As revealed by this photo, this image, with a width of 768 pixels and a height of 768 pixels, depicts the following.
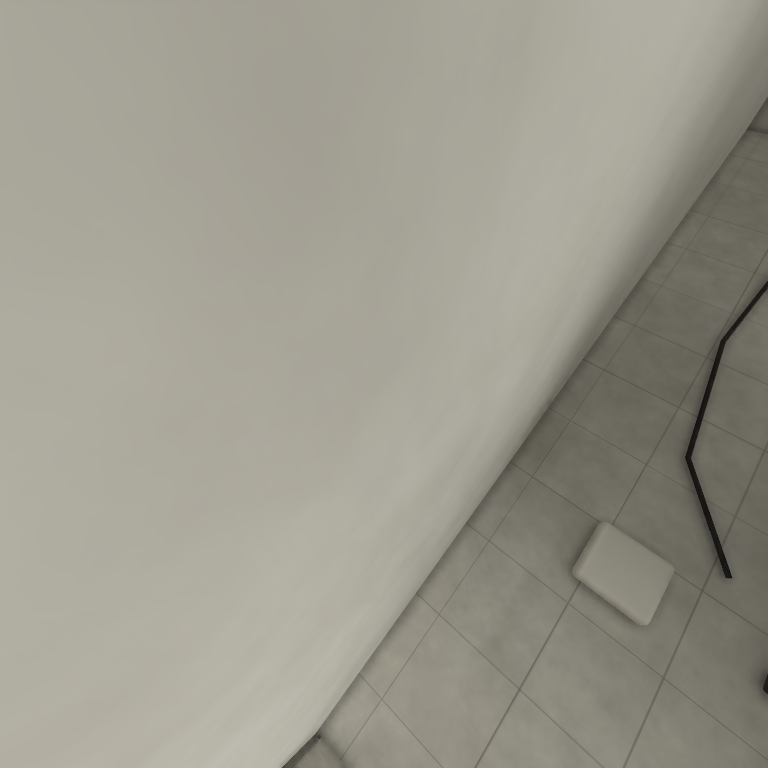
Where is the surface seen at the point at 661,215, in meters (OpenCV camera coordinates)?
(0.724, -0.439, 1.004)

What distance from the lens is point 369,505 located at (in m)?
0.33

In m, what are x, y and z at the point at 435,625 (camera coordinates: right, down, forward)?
(0.172, 0.805, 1.283)

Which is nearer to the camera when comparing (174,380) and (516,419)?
(174,380)

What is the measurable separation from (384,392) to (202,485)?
113 millimetres

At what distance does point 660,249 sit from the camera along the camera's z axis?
194.2 centimetres

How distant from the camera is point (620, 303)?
67.34 inches

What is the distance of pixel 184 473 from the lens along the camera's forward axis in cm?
13.3

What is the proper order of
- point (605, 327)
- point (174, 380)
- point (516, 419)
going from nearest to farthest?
point (174, 380)
point (516, 419)
point (605, 327)

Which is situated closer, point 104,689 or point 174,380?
point 174,380

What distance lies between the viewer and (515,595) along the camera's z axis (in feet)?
4.26

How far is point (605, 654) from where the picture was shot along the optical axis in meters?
1.19

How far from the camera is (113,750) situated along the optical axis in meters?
0.20

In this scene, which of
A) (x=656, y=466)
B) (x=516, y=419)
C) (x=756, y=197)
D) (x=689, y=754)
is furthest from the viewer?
(x=756, y=197)

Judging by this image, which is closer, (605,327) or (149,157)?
(149,157)

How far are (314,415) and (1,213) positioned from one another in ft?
0.41

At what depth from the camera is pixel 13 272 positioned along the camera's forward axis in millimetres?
70

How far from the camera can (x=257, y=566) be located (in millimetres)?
219

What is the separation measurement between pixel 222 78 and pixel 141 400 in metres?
0.08

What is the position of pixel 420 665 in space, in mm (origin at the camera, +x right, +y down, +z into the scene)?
(117, 902, 1234)

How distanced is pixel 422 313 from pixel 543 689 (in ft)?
4.71

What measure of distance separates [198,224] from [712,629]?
5.647ft

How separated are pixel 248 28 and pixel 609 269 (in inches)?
32.93
